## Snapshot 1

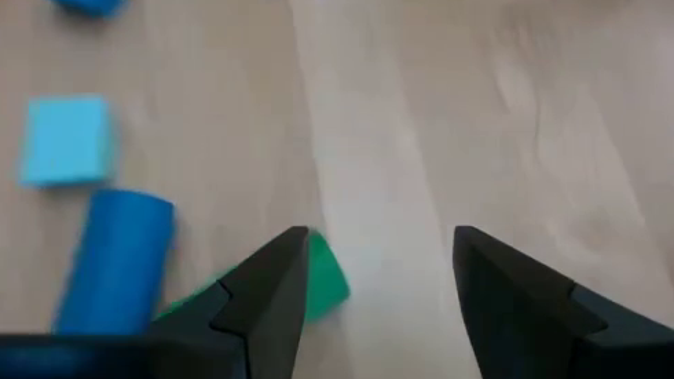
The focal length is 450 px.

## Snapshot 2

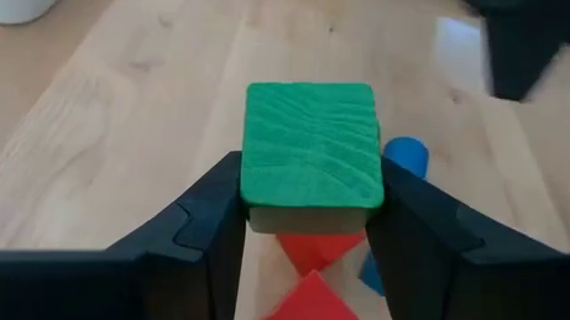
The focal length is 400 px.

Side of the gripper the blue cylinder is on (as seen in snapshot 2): right
